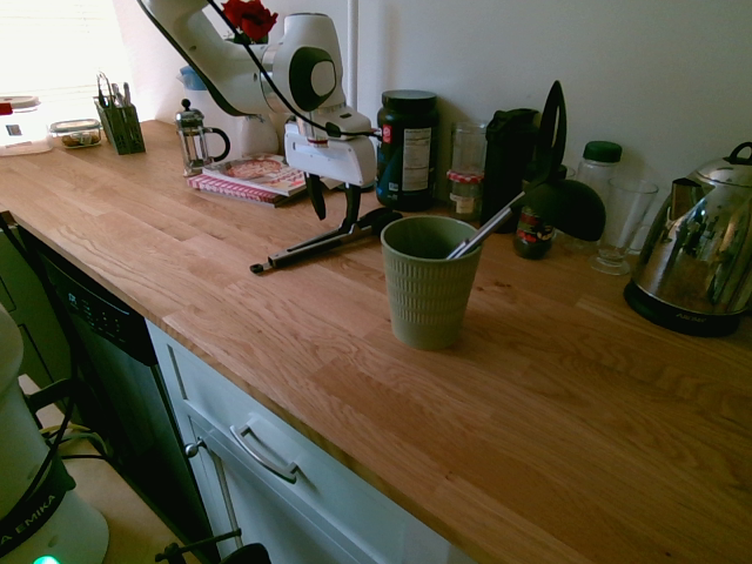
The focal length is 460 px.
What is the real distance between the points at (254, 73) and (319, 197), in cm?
28.4
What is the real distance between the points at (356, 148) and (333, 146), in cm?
4.7
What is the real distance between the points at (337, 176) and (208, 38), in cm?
28.0
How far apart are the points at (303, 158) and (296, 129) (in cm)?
5.0
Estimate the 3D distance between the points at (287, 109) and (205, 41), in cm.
13.1
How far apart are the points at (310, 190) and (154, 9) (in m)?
0.41
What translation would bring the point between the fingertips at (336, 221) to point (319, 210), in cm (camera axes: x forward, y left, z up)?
1.1, 3.5, 2.2
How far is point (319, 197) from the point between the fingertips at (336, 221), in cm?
5.7
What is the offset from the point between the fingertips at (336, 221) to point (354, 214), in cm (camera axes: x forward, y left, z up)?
-4.7, -3.6, 0.7
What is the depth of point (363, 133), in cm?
74.0
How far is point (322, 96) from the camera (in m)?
0.66
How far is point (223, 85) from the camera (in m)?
0.65
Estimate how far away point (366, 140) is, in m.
0.75
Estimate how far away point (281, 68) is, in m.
0.62
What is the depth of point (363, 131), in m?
0.74
